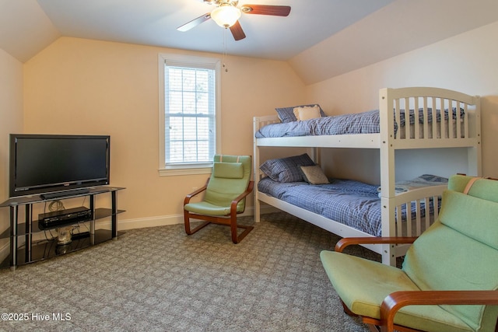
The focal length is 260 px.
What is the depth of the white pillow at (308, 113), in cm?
373.6
